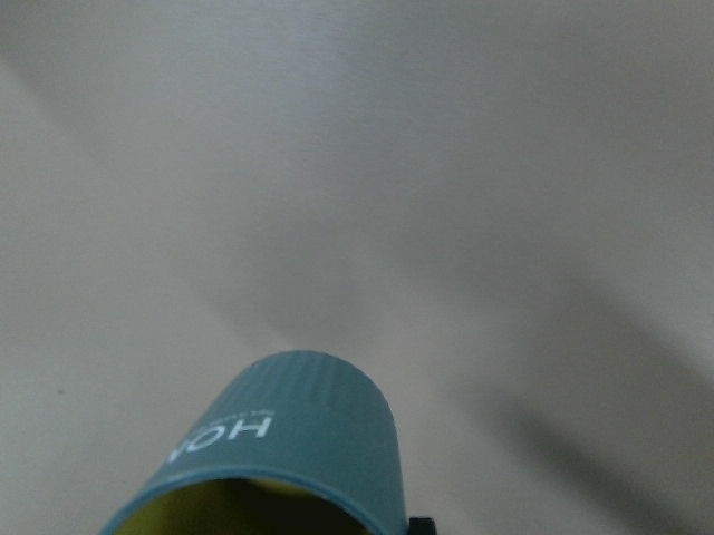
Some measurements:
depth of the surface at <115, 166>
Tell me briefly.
The surface at <115, 166> lies at roughly 39.2 centimeters from the camera.

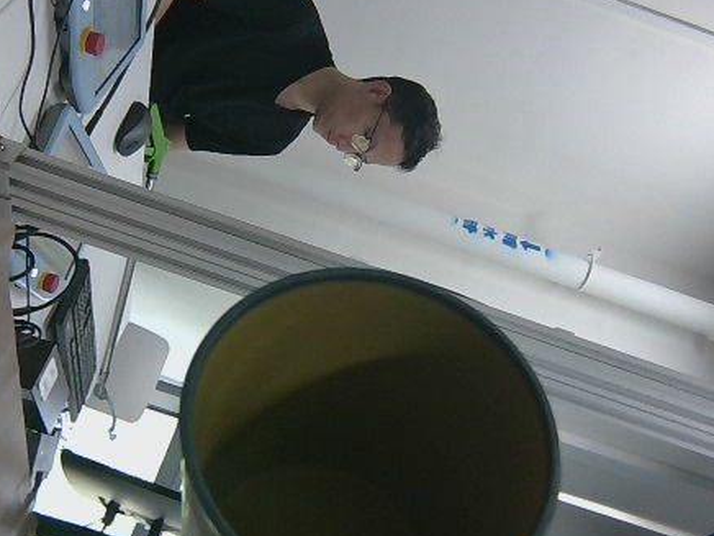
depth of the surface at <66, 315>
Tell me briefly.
The surface at <66, 315> lies at roughly 127.8 centimeters from the camera.

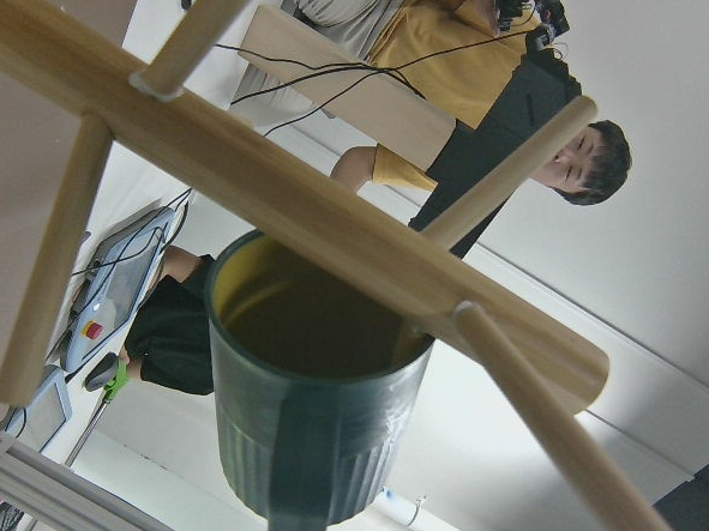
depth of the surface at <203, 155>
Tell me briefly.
The surface at <203, 155> lies at roughly 15.3 centimeters from the camera.

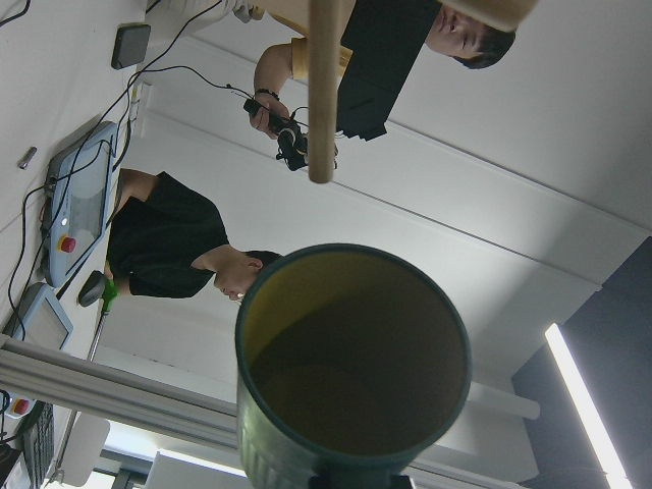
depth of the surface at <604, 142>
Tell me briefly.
The surface at <604, 142> lies at roughly 239.8 centimeters from the camera.

